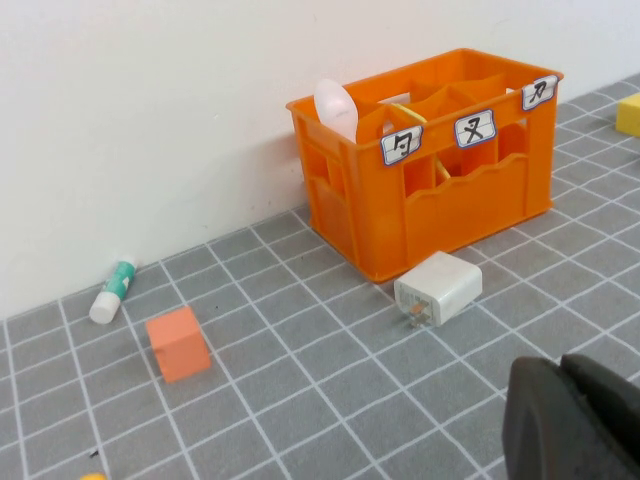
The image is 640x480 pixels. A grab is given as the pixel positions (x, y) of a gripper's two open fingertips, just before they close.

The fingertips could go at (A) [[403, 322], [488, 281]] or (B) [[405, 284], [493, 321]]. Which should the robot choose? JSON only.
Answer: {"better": "A", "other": "blocked"}

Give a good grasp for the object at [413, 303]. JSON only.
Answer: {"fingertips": [[398, 322], [488, 278]]}

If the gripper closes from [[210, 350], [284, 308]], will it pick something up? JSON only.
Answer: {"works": false, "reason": "finger_hits_object"}

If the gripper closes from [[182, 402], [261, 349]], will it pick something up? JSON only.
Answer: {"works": false, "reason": "misses"}

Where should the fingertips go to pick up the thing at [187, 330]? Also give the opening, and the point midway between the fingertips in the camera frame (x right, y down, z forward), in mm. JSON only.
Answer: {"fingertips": [[145, 368], [218, 339]], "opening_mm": 58, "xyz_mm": [-105, 82, 473]}

